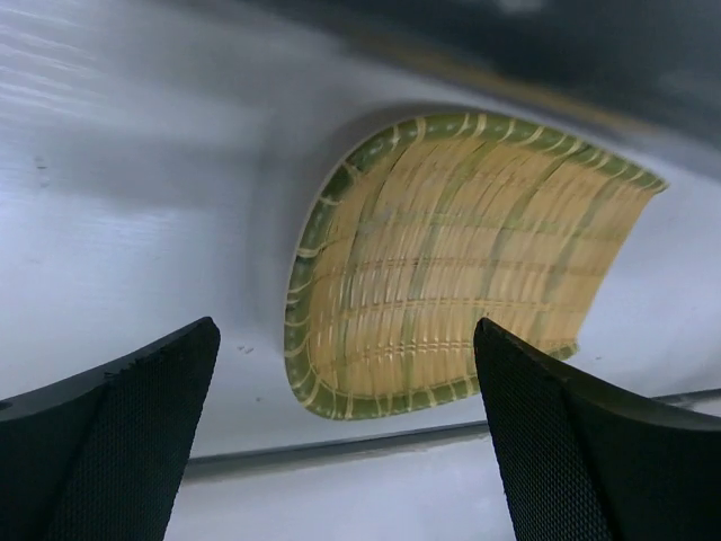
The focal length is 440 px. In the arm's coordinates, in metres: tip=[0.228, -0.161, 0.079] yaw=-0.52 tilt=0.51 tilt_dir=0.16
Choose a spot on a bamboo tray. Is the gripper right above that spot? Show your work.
Bamboo tray: pixel (456, 219)
Going straight down, the gripper lands at: (308, 269)
Error right in the picture: about 0.086 m
Error up in the picture: about -0.003 m
Picture right, in the arm's axes = (cos(yaw), sin(yaw)) = (cos(-0.52), sin(-0.52)) = (0.868, -0.497)
Picture up, in the arm's axes = (-sin(yaw), cos(yaw)) = (0.497, 0.868)
Move = error right * picture right + error up * picture up = 0.086 * (0.868, -0.497) + (-0.003) * (0.497, 0.868) = (0.073, -0.045) m
Goal = tip + move = (0.228, -0.161) + (0.073, -0.045) = (0.301, -0.206) m
Distance to move = sqrt(0.073^2 + (-0.045)^2) = 0.086 m
Lined up (within 0.02 m)? 0.086 >= 0.02, so no
